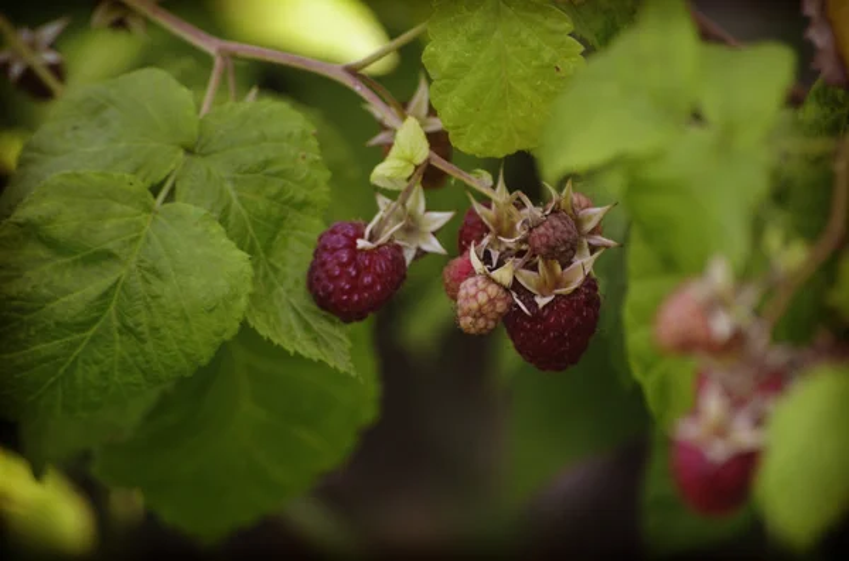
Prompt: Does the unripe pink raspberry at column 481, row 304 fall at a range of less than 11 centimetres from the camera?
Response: no

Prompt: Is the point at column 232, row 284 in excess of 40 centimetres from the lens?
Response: no

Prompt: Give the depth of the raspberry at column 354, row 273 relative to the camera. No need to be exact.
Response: 24 centimetres

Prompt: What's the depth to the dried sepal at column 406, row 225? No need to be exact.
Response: 25 centimetres

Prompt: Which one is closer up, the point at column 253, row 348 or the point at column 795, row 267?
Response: the point at column 795, row 267

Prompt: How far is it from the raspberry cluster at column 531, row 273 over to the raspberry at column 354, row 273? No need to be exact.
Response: 3 centimetres

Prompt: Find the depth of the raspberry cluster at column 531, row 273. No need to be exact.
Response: 24 centimetres

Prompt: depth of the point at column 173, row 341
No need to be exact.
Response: 25 centimetres

